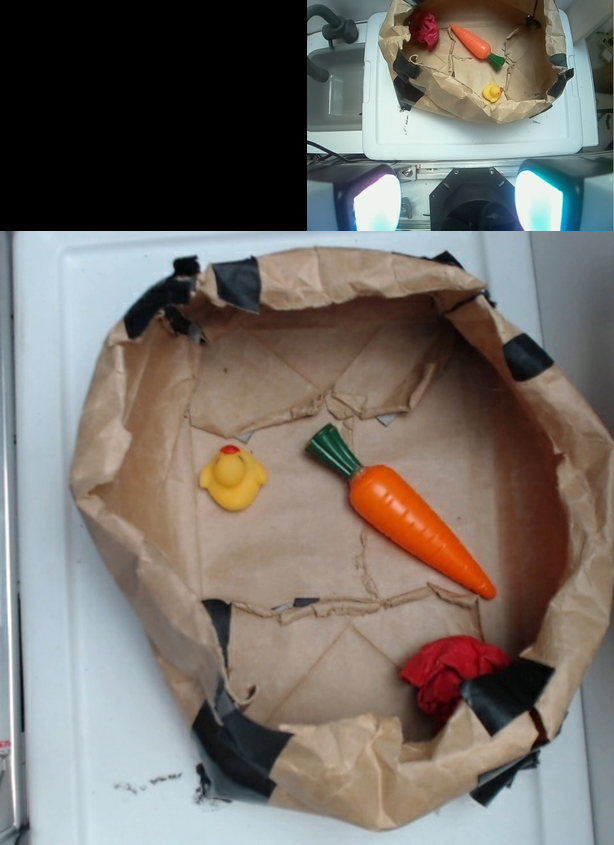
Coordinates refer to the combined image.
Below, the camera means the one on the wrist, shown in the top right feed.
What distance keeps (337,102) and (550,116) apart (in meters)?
0.43

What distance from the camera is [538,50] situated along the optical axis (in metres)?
0.29

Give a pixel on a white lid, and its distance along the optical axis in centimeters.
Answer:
[450,137], 29.1 centimeters

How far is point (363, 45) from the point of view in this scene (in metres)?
0.32

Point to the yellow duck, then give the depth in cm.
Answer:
[491, 92], 28.2 cm

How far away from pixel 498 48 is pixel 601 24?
0.590ft

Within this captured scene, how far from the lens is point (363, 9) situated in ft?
1.01

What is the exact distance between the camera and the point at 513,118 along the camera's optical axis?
18.7 cm

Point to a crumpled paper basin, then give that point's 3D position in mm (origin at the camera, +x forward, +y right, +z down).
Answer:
(465, 103), at (185, 15, -16)

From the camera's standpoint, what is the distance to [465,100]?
181 millimetres

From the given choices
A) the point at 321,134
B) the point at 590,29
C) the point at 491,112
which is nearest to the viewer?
the point at 491,112

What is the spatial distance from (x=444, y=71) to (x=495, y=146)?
0.554ft

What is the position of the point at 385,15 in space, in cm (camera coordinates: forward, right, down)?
(31.6, -14.2, -21.4)

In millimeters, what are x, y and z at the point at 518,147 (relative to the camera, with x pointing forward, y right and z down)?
(286, 120, 55)

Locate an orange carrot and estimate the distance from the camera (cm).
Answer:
(472,42), 28.7 cm

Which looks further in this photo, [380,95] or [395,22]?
[380,95]

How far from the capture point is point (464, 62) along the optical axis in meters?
0.30

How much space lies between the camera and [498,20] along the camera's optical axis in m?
0.30

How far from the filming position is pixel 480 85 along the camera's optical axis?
0.30 m

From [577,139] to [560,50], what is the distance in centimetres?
18.3
